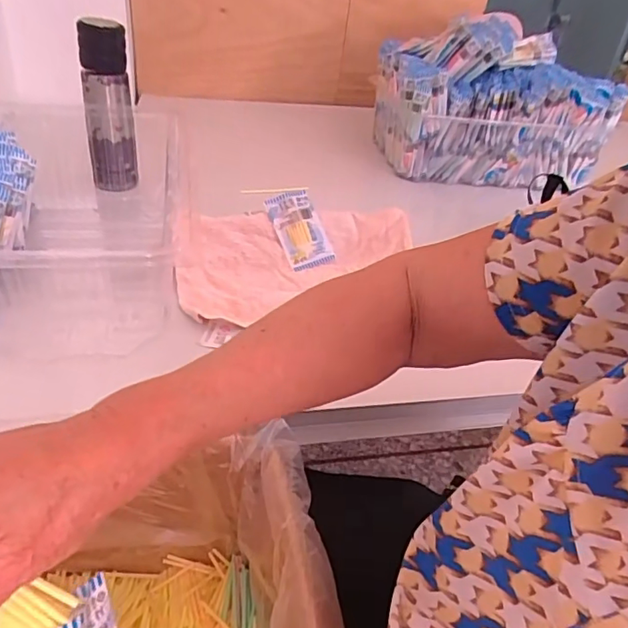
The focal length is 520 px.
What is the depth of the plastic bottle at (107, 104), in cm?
78.6
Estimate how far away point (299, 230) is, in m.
0.68
